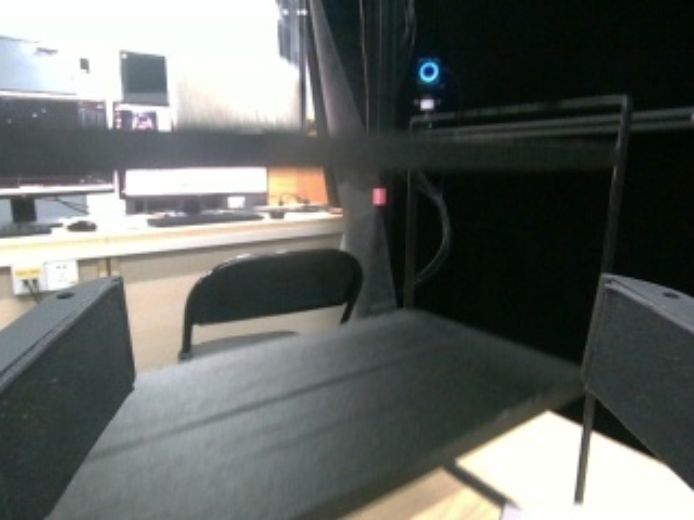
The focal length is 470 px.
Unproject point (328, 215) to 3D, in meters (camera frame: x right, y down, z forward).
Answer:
(-0.082, -0.187, 1.990)

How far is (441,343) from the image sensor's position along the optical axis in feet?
1.263

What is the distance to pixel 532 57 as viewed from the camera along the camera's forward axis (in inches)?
50.32

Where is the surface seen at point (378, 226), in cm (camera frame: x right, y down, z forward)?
(10.4, -11.5, 163.7)

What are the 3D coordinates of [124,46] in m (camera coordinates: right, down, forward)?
(-1.558, -1.497, 3.176)

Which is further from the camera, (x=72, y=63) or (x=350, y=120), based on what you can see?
(x=72, y=63)

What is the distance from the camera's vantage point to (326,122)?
5.204ft

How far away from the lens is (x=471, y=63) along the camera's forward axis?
4.637 feet

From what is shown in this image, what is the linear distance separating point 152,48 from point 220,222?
2.271m

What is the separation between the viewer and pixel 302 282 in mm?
1143

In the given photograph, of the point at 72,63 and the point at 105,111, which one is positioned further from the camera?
the point at 72,63

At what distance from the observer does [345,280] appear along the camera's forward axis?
1.222m

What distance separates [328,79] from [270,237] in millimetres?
594

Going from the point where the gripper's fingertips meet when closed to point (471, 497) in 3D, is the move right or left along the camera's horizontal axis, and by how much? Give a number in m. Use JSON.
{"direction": "right", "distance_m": 0.127}

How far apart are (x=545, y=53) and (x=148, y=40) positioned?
2.977m

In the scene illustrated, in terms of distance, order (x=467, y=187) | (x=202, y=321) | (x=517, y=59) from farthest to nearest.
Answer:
(x=467, y=187) → (x=517, y=59) → (x=202, y=321)

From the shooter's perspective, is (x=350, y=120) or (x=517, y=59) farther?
(x=350, y=120)

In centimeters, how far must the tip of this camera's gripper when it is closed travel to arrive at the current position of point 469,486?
47.6

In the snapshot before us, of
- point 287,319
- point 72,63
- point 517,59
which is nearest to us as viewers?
point 517,59

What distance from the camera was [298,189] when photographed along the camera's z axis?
2.413 metres

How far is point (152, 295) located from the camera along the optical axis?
1551mm

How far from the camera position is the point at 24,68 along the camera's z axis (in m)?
2.807

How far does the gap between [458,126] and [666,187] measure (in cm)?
57.8

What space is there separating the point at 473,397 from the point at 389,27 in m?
1.438

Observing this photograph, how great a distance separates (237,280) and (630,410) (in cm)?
98.9

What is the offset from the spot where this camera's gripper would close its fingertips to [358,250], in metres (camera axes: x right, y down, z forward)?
(0.038, -0.042, 1.562)

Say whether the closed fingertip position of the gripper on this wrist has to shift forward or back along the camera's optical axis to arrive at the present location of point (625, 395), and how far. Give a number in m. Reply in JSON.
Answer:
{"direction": "back", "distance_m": 0.024}
